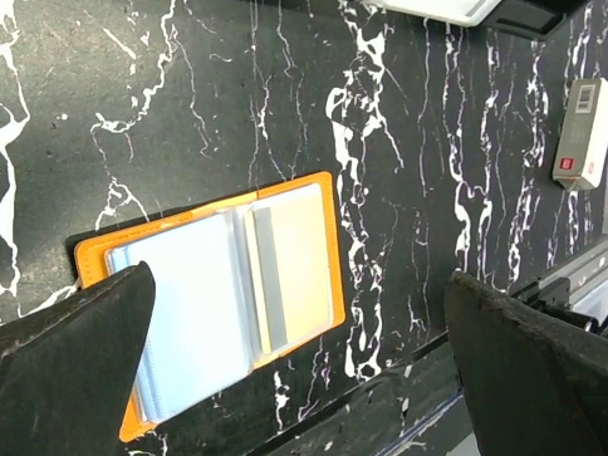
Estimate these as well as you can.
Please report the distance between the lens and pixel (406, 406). Close to 42.0 cm.
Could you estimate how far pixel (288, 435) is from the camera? Roughly 32.9 cm.
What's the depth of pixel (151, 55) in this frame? Maybe 22.4 cm.
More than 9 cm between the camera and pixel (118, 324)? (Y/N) Y
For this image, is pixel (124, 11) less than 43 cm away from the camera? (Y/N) Y
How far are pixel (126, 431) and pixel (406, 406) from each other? Close to 25.6 cm.
